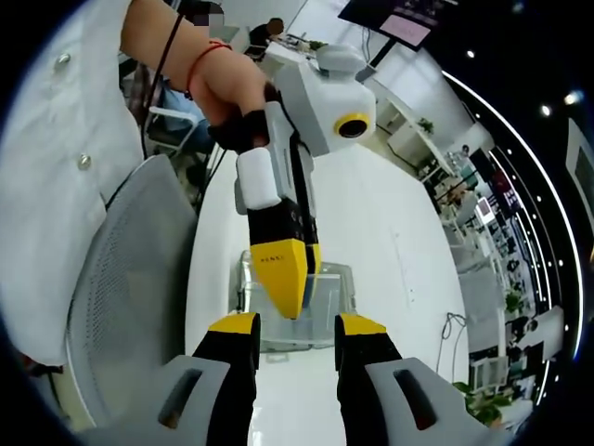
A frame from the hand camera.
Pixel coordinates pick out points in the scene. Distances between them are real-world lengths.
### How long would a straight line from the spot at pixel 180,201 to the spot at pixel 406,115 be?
~4.517m.

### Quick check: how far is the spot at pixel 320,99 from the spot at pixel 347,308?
~0.362m.

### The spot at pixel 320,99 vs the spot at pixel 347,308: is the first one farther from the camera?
No.

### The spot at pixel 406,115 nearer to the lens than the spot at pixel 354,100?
No.

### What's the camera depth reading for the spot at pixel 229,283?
~0.306m.

